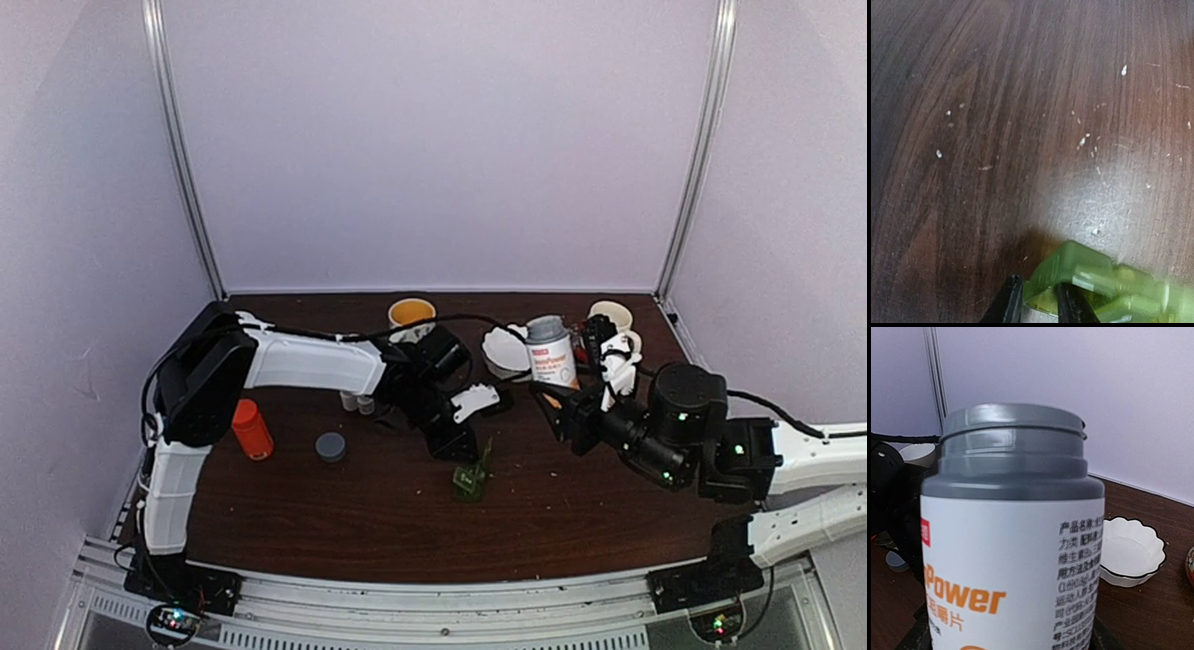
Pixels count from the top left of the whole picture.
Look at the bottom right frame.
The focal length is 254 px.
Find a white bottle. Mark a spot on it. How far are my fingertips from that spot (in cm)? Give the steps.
Where the fingertips would meet: at (1011, 623), depth ~ 9.2 cm
White bottle: at (1011, 557), depth ~ 5.2 cm
Forward = object depth - fingertip depth = 5.2 - 9.2 = -4.0 cm
Right of the fingertips ~ -0.1 cm
Down from the fingertips ~ -4.0 cm
Distance = sqrt(forward**2 + right**2 + down**2) = sqrt((-4.0)**2 + (-0.1)**2 + (-4.0)**2) = 5.7 cm
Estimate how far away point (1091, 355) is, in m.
0.525
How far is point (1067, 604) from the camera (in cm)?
5.6
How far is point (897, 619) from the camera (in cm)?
33.4
